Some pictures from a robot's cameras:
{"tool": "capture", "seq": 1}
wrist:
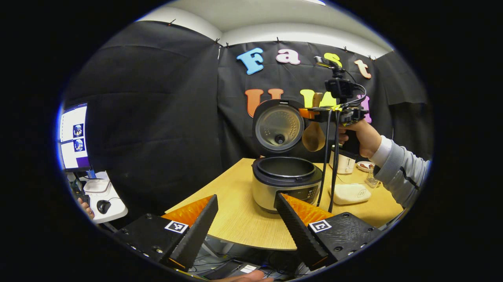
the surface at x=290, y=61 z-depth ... 90 cm
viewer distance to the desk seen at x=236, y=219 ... 32 cm
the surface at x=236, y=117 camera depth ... 105 cm
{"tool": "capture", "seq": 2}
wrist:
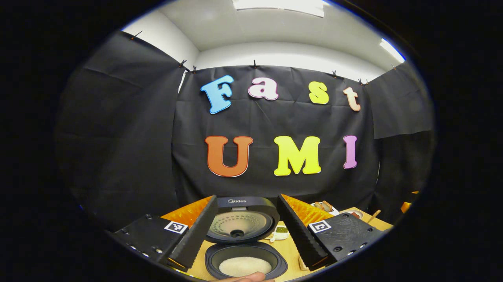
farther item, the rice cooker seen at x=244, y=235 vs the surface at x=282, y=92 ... The surface at x=282, y=92
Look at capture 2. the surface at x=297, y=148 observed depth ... 84 cm
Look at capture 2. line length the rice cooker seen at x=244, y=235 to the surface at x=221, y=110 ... 86 cm
